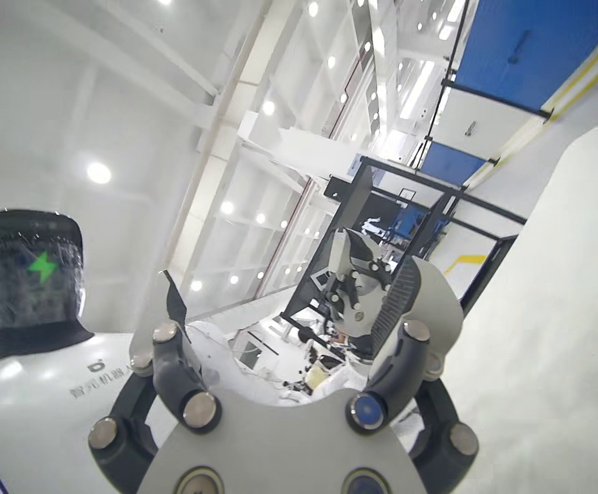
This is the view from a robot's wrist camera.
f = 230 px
Which sits in front relative to the camera, pixel (87, 198) or pixel (236, 224)? Answer in a sentence.
The closer one is pixel (87, 198).
How far is pixel (89, 261) from where the picture was taken, in feet? Answer in a sentence.
It's about 8.3 ft away.
Depth comparison between pixel (122, 279) and pixel (362, 338): which is farther? Answer in a sentence.
Pixel (122, 279) is deeper.
Between pixel (122, 279) and pixel (362, 338), how far is it, in feet? Tell me briefly.
Around 11.6 ft, point to point.
depth from camera for pixel (203, 18)
In feet, please. Answer in a sentence.
The depth is 7.9 ft.
If I'm looking through this camera, how far away is pixel (358, 192), in feet? Tell me briefly.
Around 3.1 ft.
